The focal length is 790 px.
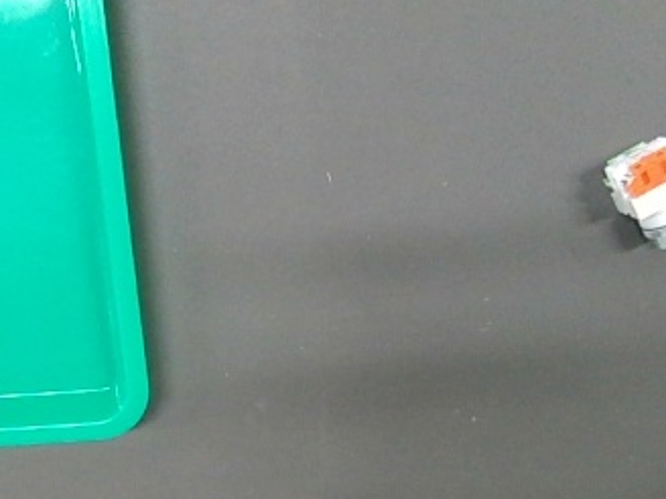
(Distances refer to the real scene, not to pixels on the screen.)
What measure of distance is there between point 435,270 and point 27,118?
0.277 metres

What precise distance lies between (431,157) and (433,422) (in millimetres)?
183

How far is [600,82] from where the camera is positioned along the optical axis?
514mm

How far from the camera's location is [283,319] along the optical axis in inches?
20.66

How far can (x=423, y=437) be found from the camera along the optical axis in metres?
0.557

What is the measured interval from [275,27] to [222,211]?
11.5 centimetres

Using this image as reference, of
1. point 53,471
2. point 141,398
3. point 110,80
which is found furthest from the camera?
point 53,471

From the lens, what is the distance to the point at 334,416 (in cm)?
54.5

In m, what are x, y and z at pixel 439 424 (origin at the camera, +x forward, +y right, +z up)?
(0.556, 0.074, -0.123)

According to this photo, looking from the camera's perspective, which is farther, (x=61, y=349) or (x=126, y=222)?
(x=61, y=349)

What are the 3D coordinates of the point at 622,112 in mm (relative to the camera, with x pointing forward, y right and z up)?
(520, 173, 81)

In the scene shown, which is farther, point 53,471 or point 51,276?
point 53,471

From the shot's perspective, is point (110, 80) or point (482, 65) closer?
point (110, 80)

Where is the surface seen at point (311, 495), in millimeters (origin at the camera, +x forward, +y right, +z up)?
(558, -15, -178)

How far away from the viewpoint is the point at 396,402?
54.8cm

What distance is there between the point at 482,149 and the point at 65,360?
30.3cm

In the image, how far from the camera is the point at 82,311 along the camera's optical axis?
0.506 m

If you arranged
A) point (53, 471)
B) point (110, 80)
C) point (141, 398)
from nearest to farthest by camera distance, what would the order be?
point (110, 80) → point (141, 398) → point (53, 471)

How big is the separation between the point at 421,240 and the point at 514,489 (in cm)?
20.1

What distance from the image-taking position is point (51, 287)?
1.641ft

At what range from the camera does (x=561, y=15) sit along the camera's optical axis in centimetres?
50.2

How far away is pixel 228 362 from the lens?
527 millimetres

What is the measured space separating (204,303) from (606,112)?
275 mm
